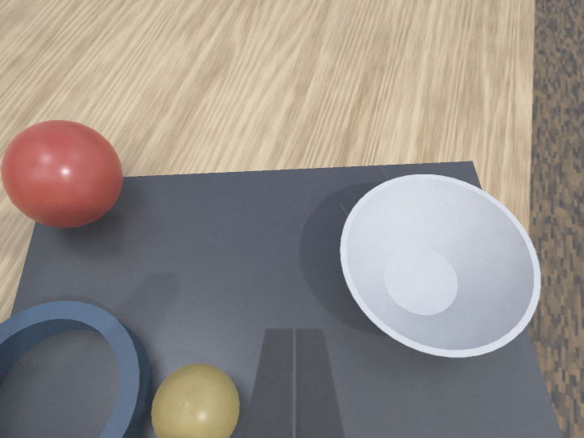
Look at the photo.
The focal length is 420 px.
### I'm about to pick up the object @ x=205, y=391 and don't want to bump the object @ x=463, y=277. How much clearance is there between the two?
About 0.075 metres.

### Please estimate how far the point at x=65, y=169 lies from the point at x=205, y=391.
About 0.143 metres.

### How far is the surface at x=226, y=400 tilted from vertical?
About 37°.

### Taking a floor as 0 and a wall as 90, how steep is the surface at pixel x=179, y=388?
About 23°.

